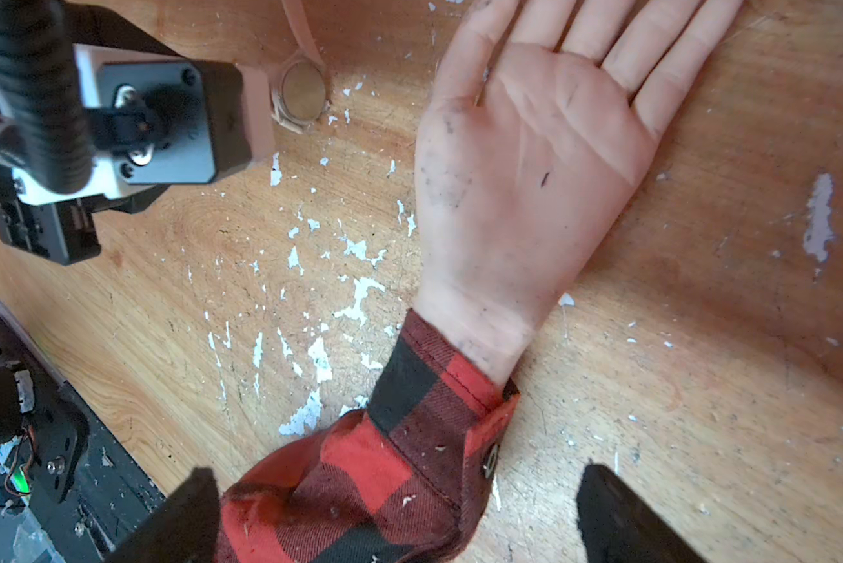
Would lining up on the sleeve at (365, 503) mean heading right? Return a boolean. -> False
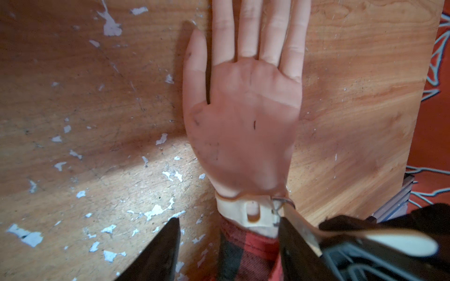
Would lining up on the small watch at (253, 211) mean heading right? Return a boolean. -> True
